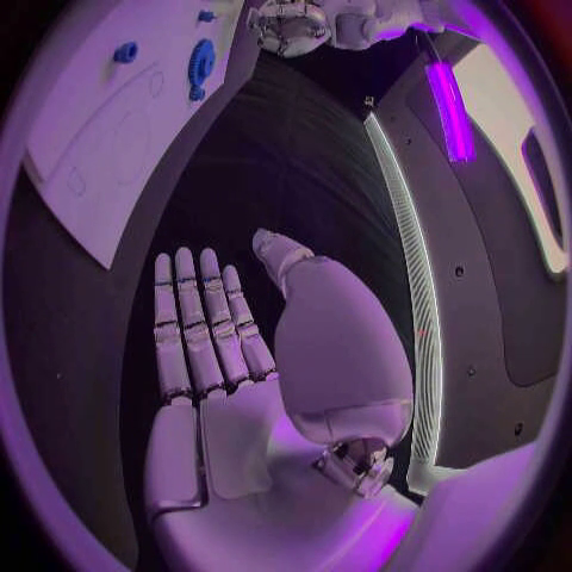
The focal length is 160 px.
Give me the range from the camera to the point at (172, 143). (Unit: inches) Maybe 6.7 inches.
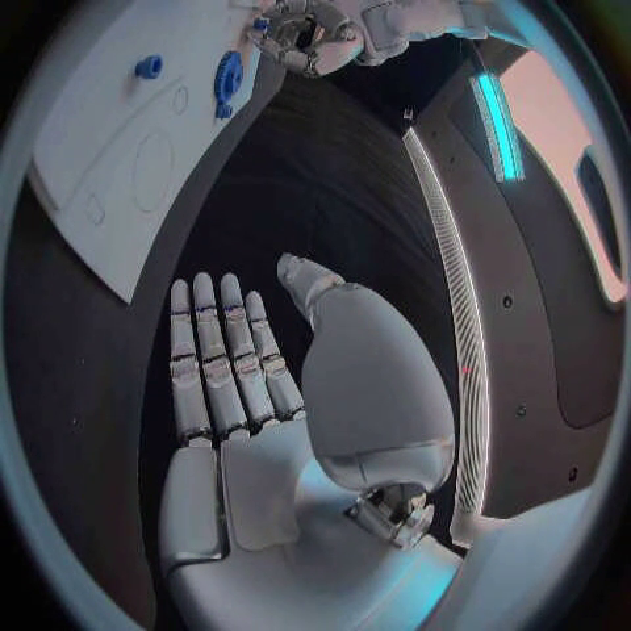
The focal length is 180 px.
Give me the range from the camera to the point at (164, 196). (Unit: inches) Maybe 5.4 inches.
